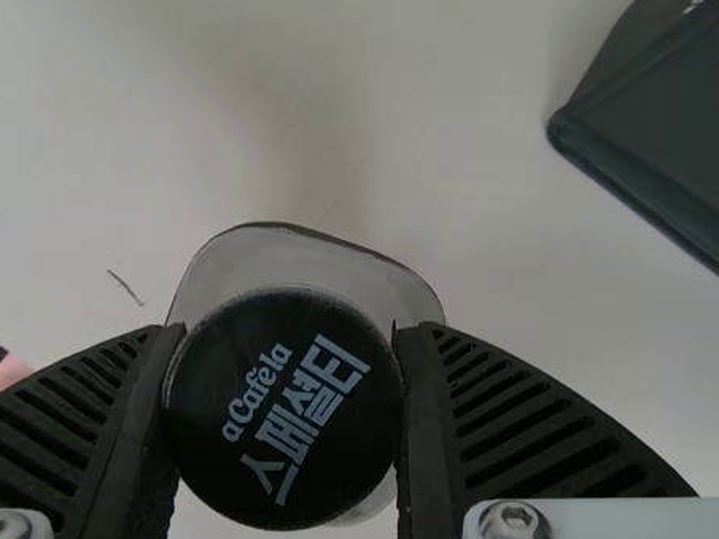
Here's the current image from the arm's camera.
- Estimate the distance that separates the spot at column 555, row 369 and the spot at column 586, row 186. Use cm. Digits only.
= 9.3
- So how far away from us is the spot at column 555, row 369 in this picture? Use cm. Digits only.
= 30.9
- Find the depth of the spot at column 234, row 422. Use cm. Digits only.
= 9.3
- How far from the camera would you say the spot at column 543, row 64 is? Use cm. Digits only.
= 32.5
